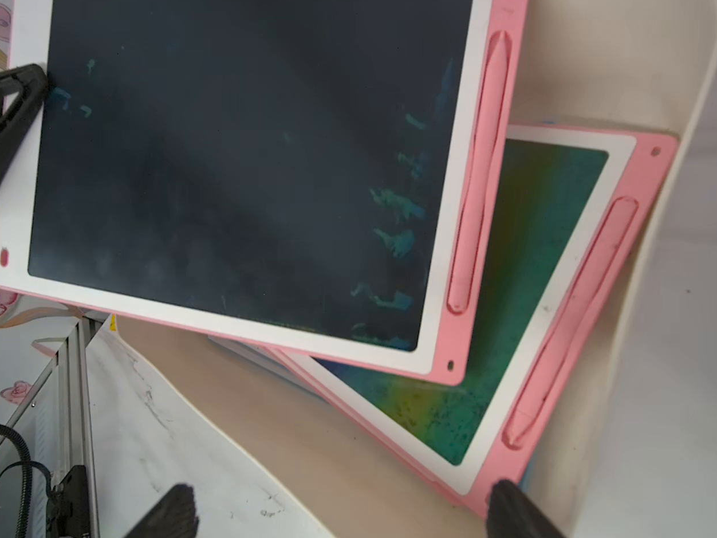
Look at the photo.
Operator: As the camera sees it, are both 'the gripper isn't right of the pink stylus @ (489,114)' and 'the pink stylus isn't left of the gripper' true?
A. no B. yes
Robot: B
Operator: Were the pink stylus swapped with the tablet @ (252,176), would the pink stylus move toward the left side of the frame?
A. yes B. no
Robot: A
